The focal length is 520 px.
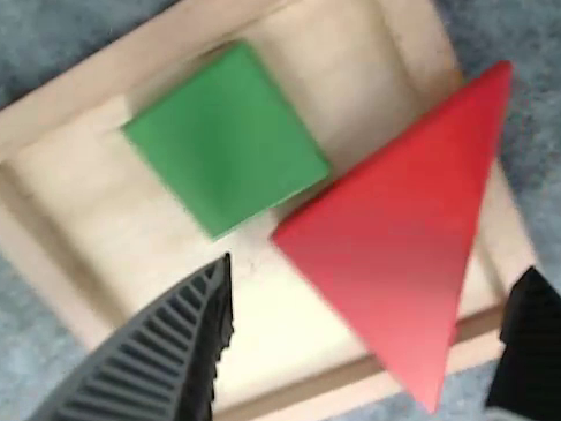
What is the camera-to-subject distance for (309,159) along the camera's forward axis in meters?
0.143

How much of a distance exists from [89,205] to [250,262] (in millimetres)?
53

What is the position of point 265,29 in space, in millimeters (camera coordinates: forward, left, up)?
(135, 4, 47)

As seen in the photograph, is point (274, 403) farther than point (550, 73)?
Yes

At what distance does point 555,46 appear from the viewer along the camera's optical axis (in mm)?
137

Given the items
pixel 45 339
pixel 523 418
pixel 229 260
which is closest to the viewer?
pixel 523 418

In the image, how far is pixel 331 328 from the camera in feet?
0.598

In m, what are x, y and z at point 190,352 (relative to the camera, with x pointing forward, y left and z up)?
(0.093, 0.016, -0.025)

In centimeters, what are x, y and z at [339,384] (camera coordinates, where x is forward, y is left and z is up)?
(18.6, -2.1, -6.1)

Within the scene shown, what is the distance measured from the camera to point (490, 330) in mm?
174

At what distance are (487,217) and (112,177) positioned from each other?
0.364 feet

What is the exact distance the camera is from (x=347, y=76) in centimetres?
14.1

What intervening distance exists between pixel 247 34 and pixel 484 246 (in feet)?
0.313

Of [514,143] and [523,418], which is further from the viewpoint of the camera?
[514,143]

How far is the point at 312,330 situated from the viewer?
7.20 inches

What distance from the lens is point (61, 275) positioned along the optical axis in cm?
16.3

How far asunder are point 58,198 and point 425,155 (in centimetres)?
10.7

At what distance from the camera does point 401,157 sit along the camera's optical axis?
135mm

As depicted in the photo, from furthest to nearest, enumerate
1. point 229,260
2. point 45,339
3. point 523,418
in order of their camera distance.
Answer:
point 45,339 → point 229,260 → point 523,418

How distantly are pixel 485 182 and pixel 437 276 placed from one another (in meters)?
0.031

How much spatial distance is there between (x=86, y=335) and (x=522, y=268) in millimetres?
140

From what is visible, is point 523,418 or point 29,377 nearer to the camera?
point 523,418

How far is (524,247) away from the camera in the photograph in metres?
0.157
